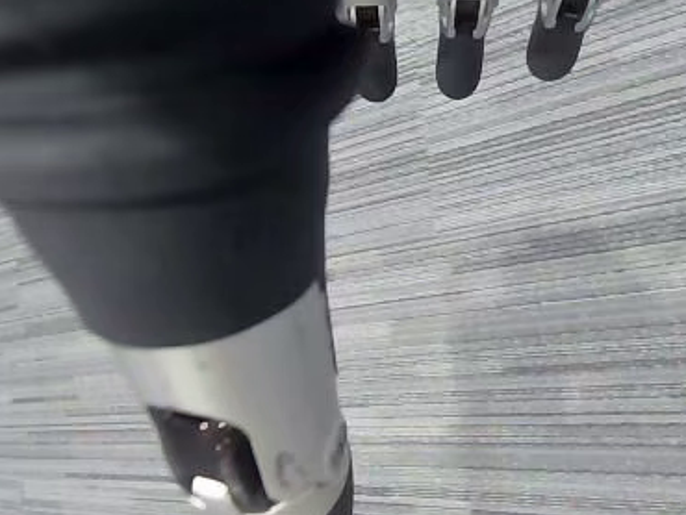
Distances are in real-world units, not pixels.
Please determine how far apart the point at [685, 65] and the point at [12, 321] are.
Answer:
1220 mm
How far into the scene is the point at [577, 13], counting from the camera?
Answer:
136 mm
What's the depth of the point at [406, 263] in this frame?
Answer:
669 mm
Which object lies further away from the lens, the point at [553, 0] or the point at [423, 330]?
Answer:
the point at [423, 330]
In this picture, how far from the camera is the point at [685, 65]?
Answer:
522 mm
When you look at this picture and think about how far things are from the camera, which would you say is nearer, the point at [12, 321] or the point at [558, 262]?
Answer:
the point at [558, 262]
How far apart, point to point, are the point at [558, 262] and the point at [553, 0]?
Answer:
472 mm
